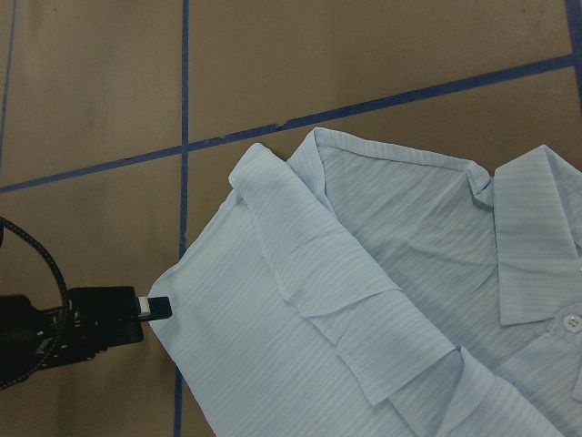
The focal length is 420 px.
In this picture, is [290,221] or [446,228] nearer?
[446,228]

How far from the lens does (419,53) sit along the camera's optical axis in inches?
14.90

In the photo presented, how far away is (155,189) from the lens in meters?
0.507

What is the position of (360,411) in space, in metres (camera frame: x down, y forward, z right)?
(0.163, 0.354, 0.058)

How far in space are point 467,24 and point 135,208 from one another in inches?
16.11

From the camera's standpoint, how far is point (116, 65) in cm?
57.8

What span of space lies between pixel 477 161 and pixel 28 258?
1.966 ft

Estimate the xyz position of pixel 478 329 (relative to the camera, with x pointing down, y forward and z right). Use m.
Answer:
(0.086, 0.325, 0.144)

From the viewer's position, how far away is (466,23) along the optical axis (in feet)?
1.192

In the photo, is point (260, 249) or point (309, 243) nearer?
point (309, 243)

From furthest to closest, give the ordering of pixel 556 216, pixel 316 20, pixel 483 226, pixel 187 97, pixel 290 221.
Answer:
1. pixel 187 97
2. pixel 316 20
3. pixel 290 221
4. pixel 483 226
5. pixel 556 216

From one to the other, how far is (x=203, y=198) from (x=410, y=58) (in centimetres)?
25.6

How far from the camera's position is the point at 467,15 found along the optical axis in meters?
0.364

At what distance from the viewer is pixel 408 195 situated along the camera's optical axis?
36.4cm

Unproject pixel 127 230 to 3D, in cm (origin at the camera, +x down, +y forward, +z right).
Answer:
(1.7, 51.8, -20.2)

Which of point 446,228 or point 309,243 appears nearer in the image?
point 446,228

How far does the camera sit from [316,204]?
0.392 metres

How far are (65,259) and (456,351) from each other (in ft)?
1.633

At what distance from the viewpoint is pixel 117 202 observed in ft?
1.750

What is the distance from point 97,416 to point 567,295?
0.501m

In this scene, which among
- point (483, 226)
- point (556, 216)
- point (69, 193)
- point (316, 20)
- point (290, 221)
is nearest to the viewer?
point (556, 216)

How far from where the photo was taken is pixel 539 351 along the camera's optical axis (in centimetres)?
30.3

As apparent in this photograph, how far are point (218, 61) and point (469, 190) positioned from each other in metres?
0.318
